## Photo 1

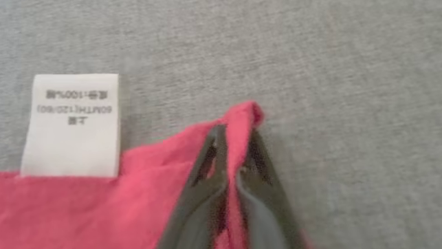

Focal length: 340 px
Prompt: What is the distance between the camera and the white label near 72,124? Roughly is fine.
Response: ~11cm

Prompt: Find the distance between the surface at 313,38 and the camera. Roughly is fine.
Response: ~12cm

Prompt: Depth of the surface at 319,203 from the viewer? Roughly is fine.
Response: ~10cm

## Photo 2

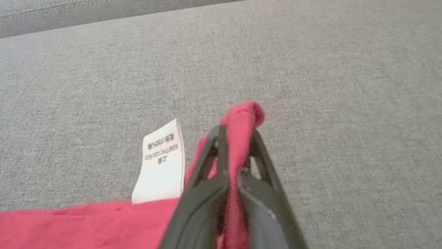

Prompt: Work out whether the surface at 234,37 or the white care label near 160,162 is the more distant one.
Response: the surface at 234,37

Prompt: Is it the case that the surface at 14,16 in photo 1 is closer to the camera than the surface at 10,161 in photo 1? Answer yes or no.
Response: no

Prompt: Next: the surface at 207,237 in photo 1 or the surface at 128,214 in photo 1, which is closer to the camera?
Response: the surface at 207,237 in photo 1

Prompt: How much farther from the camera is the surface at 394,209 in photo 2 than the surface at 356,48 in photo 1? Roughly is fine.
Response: 4cm

